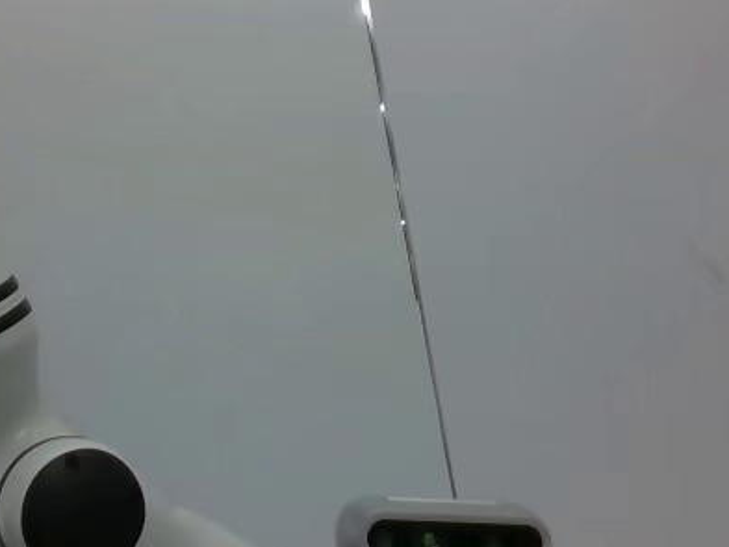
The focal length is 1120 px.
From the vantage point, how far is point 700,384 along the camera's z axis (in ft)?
2.994

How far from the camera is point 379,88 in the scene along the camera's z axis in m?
0.931

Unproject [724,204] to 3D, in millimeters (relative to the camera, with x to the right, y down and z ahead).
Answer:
(291, -56, 941)

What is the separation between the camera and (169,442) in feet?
2.829

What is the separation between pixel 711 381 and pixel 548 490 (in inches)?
6.19

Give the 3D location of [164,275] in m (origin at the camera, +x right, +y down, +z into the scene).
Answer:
(-0.159, 0.002, 0.885)

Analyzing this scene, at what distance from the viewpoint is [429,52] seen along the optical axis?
945mm

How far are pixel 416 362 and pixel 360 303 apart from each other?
0.064 metres

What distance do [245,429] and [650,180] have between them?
0.386 metres

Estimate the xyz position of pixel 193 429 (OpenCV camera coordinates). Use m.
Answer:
(-0.132, 0.121, 0.866)

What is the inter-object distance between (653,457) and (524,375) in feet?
0.382

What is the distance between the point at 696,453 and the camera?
0.902 metres

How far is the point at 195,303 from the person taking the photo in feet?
2.897

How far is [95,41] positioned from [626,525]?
0.572 metres

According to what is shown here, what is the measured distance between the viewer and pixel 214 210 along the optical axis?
2.944ft

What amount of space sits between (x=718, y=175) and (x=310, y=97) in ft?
1.113

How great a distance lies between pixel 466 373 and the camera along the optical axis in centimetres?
90.0

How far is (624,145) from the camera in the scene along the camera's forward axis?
37.16 inches
